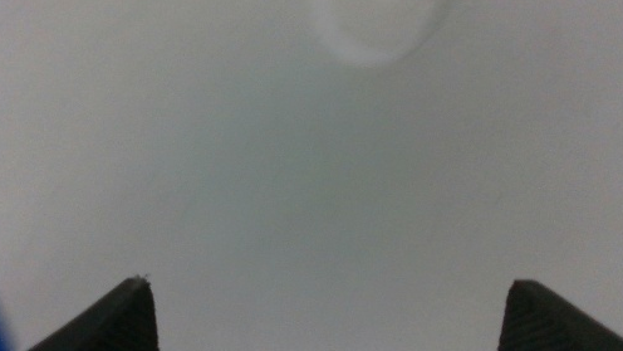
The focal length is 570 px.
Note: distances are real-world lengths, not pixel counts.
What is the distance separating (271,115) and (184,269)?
0.085 m

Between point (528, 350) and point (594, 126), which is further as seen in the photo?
point (594, 126)

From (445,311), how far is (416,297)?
0.047 feet

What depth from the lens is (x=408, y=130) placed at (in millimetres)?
259

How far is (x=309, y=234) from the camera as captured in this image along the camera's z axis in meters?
0.266

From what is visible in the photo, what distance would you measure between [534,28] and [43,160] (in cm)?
23.5

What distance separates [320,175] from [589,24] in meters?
0.133

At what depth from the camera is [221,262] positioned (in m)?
0.270

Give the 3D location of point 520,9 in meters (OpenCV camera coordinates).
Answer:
(0.091, -0.072, 0.251)

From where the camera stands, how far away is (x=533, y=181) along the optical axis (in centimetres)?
25.5

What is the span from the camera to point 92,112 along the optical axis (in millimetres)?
271

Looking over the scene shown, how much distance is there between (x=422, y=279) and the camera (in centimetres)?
26.3

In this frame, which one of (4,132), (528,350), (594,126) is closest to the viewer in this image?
(528,350)

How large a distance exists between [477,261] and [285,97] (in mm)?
115

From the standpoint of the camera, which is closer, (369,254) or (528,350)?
(528,350)

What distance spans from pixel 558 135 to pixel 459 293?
0.083 m

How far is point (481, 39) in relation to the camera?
0.830 ft

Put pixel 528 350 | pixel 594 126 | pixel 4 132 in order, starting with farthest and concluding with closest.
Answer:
pixel 4 132, pixel 594 126, pixel 528 350

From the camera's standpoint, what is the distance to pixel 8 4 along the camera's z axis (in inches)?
10.78

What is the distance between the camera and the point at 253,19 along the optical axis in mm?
261

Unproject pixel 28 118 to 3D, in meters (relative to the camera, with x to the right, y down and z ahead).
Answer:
(-0.138, -0.027, 0.274)

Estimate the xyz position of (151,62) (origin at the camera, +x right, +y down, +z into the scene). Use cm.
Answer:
(-7.6, -5.3, 26.7)
